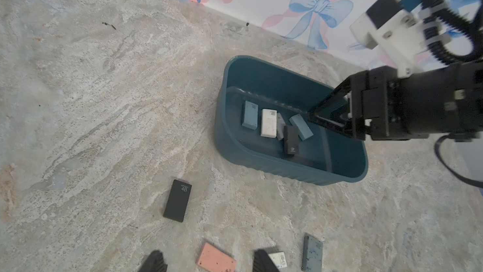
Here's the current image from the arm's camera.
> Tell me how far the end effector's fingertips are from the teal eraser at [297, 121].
13.8 inches
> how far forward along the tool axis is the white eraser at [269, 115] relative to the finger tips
11.2 inches
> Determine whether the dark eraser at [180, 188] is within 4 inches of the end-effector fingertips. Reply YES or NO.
NO
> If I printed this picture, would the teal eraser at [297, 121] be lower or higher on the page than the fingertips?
higher
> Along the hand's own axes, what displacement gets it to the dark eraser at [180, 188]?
left 1.5 inches, then down 3.8 inches, then forward 6.2 inches
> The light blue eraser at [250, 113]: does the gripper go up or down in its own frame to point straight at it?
down
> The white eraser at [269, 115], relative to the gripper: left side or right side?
right
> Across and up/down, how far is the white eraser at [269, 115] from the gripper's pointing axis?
right 4.0 inches, then down 2.1 inches
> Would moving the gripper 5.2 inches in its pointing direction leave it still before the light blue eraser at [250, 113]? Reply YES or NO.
YES
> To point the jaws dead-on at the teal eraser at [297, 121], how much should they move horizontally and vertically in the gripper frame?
right 6.3 inches, then down 2.9 inches
